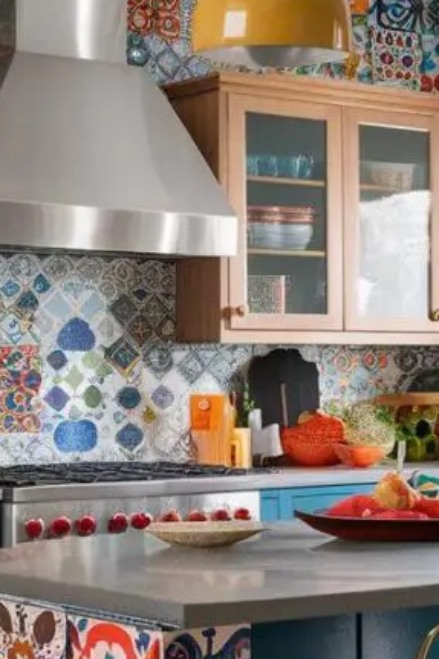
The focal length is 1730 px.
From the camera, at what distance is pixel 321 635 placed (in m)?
3.17

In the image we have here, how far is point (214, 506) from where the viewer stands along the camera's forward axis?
211 inches

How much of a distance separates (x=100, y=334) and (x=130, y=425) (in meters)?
0.34

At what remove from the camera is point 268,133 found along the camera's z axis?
236 inches

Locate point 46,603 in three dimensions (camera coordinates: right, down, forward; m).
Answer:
(-0.29, 0.47, 2.95)

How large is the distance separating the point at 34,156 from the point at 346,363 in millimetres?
1747

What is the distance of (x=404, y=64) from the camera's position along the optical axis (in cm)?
670

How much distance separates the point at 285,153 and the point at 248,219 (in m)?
0.29

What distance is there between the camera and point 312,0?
3.17 metres

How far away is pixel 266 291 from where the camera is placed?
19.5ft

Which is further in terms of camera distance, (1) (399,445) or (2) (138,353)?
(2) (138,353)

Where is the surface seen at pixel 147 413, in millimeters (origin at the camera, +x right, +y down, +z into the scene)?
(-250, 294, 6043)

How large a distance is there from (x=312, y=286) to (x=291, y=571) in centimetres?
311

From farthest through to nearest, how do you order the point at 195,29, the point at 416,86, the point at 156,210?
the point at 416,86
the point at 156,210
the point at 195,29

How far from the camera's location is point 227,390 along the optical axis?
6.25m

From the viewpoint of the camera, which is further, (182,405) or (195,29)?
(182,405)

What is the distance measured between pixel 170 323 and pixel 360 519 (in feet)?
8.91

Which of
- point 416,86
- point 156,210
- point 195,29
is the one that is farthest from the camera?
point 416,86

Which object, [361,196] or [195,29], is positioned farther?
[361,196]

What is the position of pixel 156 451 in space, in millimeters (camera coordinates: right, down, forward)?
(-219, 428, 6060)

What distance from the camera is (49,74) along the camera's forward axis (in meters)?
5.53

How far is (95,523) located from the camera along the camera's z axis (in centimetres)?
510

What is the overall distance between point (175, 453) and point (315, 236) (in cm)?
91
